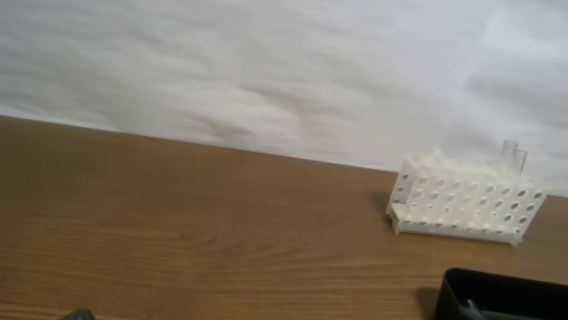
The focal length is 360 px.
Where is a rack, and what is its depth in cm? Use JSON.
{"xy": [464, 197], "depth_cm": 45.9}
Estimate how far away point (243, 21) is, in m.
0.538
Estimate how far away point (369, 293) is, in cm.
37.0
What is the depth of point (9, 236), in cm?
36.7
